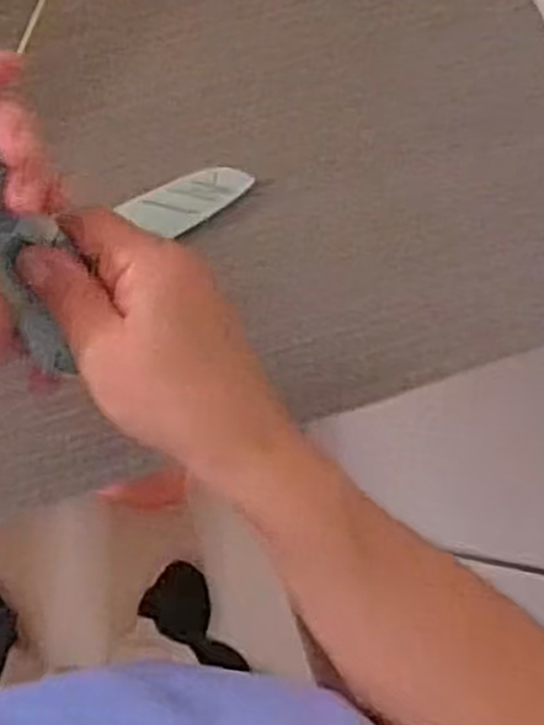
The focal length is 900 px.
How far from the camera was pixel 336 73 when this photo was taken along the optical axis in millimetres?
485

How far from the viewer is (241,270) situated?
1.505ft

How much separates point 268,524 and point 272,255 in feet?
0.561

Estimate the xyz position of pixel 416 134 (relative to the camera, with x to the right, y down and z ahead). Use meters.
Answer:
(0.077, -0.123, 0.486)

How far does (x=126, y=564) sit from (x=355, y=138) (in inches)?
36.89

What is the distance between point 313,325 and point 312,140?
0.100 m

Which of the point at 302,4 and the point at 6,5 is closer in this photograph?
the point at 6,5

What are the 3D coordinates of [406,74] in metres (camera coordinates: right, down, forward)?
(0.074, -0.158, 0.490)

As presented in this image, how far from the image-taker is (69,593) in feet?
4.211

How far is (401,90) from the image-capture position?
1.603 feet

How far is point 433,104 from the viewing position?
489mm

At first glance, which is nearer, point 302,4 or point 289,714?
point 289,714

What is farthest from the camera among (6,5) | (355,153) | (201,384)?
(355,153)

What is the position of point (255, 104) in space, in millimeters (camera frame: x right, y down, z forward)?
(-8, -140, 475)

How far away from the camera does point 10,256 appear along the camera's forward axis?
1.105 ft

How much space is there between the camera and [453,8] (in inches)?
19.49

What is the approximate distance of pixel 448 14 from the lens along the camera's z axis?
494 mm

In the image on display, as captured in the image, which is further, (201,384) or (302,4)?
(302,4)

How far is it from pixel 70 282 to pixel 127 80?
6.66 inches

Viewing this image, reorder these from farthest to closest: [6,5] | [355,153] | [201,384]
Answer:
[355,153]
[6,5]
[201,384]

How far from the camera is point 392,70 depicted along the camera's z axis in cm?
48.9

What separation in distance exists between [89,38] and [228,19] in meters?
0.079

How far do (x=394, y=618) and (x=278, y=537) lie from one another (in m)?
0.048
